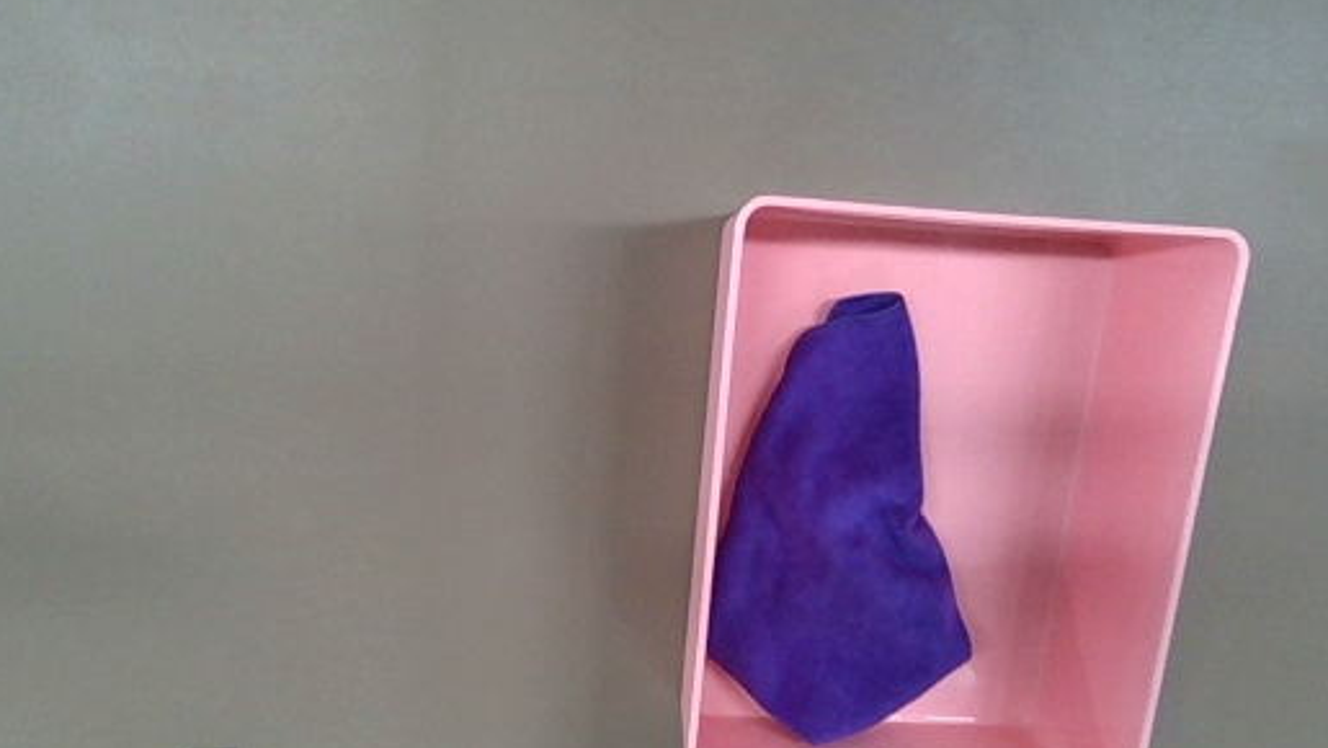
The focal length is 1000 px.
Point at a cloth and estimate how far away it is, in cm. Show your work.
Location: (836, 542)
Edge pixels: (786, 364), (855, 734)
Size in the image = sqrt((855 - 786)^2 + (734 - 364)^2) = 376 px
True size ≈ 22.2 cm
Distance from the camera = focal length * true size / size in the image = 1000 * 22.2 / 376 = 59.0 cm
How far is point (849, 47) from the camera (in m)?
0.528
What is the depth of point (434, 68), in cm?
52.3
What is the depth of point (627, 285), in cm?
55.2
